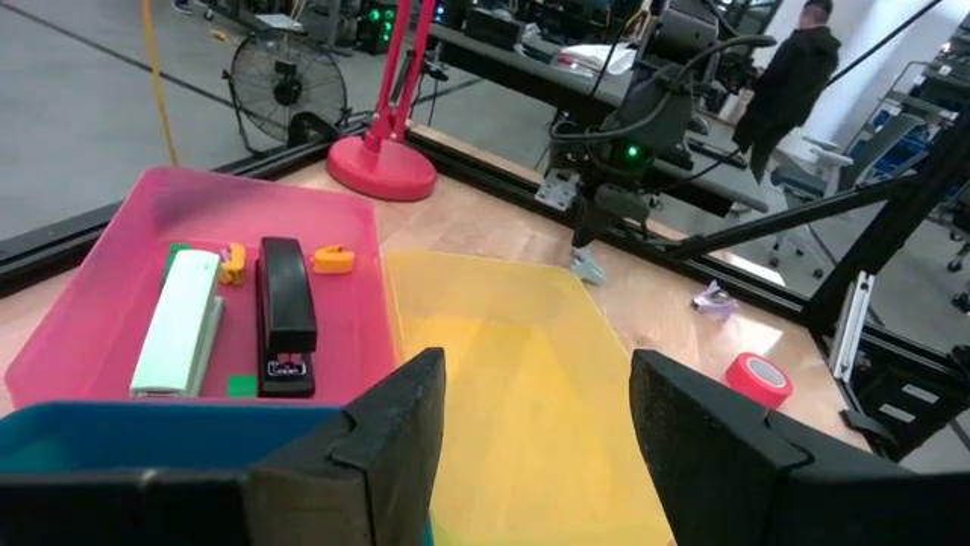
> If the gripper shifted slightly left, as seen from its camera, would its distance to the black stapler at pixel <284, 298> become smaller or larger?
Smaller.
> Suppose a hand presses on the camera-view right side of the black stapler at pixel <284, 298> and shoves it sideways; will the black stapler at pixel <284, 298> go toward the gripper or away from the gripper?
Away from the gripper.
